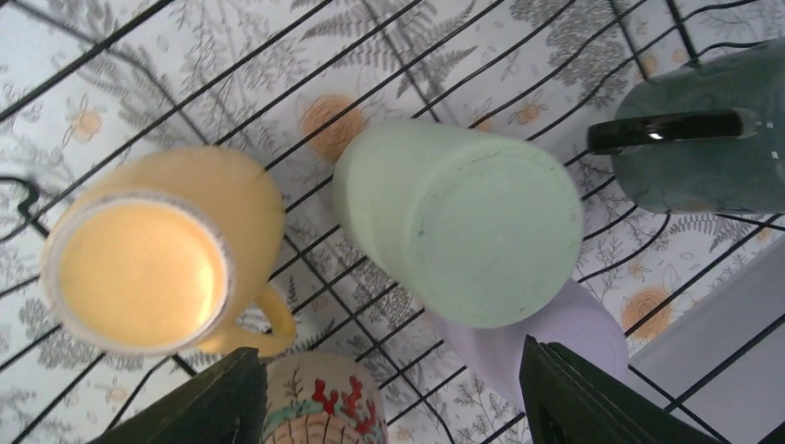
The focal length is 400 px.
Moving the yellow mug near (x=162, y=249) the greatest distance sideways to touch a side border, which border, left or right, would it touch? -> right
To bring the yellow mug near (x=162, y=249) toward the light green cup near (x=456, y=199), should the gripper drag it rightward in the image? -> yes
